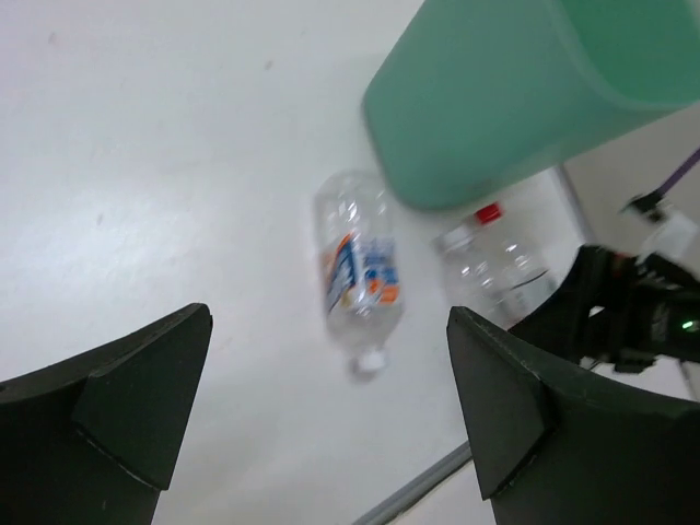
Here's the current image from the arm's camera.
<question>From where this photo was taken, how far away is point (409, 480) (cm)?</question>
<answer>about 44.2 centimeters</answer>
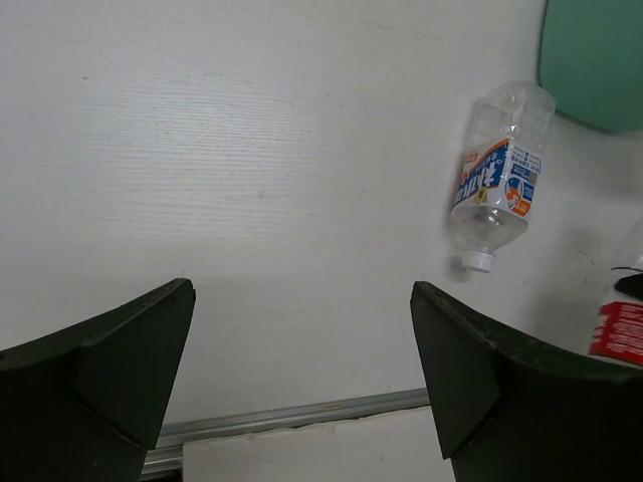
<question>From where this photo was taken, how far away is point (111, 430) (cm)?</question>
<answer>about 9.2 centimeters</answer>
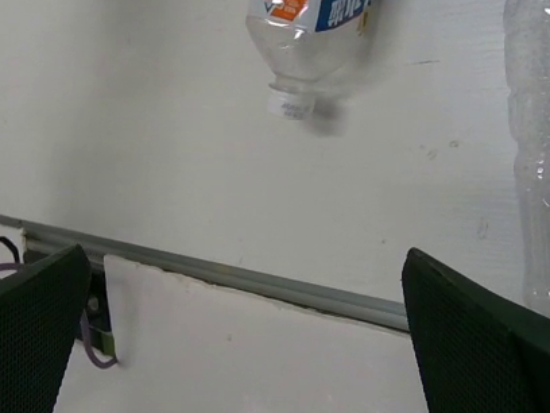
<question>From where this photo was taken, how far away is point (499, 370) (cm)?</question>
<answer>about 8.7 centimeters</answer>
